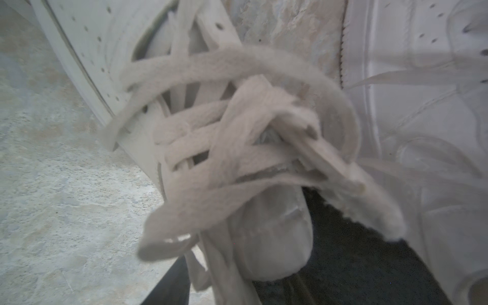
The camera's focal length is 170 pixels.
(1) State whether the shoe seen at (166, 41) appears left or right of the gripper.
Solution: left
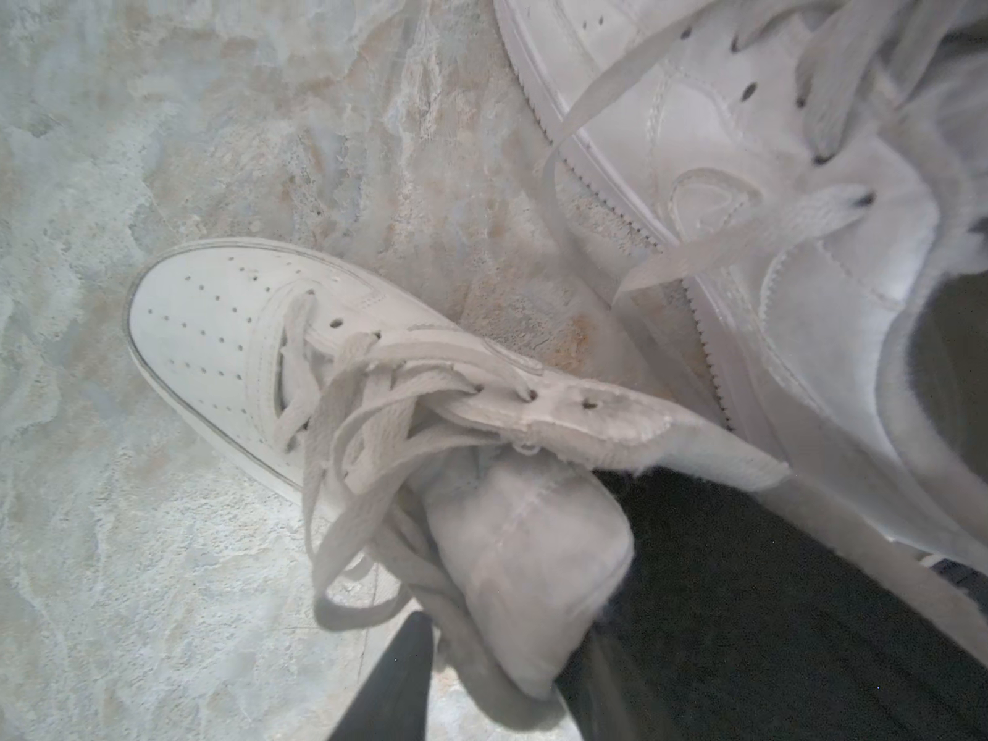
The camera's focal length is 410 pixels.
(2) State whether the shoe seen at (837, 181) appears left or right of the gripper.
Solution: right
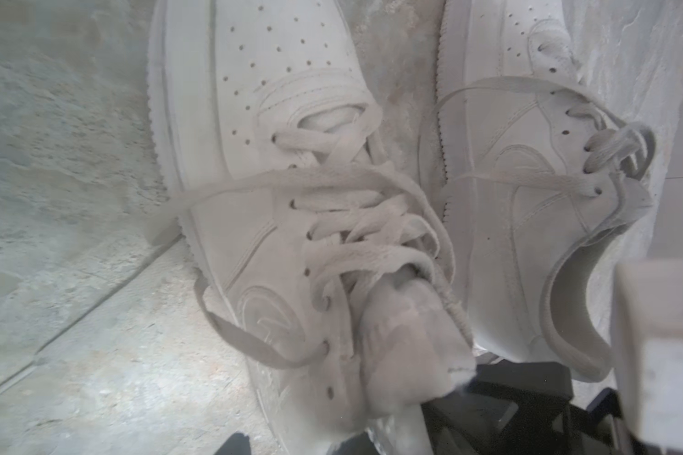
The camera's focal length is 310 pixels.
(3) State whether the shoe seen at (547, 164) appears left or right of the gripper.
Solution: right
